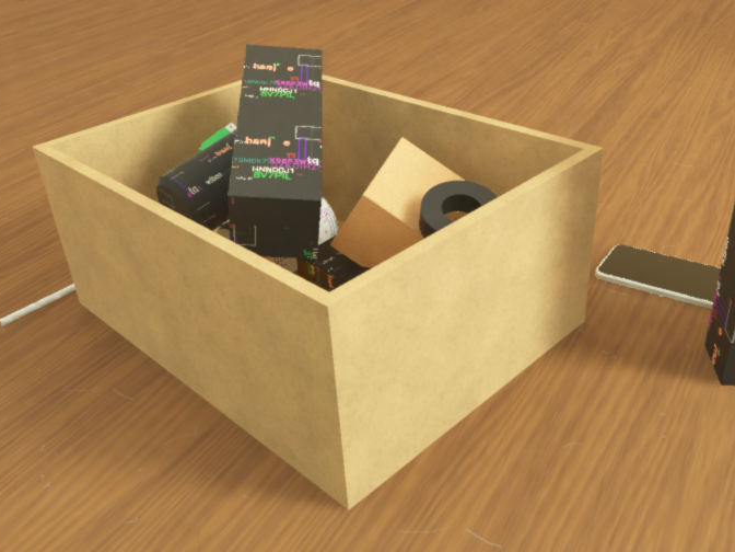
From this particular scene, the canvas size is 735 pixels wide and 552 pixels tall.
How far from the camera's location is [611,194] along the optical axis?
36.35 inches

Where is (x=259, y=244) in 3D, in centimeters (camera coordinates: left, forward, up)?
(8.9, 63.4, 2.6)

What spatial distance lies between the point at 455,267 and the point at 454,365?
8.4 centimetres

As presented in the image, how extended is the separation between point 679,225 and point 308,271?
438 mm

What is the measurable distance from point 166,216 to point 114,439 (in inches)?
7.40

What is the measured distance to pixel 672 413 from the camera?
59.6 centimetres

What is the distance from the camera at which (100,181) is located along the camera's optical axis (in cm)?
61.9

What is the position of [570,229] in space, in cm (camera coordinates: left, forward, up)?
(-16.5, 62.5, 3.8)

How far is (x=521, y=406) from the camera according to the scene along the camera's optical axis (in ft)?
2.008

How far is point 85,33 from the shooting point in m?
1.791

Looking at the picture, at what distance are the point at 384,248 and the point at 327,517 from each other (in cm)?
22.1

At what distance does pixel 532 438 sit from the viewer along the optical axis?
1.907 ft

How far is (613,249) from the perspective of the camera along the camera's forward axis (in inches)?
31.40

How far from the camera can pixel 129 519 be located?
53.7 centimetres

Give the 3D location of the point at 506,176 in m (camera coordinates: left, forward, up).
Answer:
(-0.125, 0.688, 0.089)

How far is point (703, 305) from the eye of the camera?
710 millimetres

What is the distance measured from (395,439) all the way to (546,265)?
190 millimetres

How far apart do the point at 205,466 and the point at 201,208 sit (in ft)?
0.815
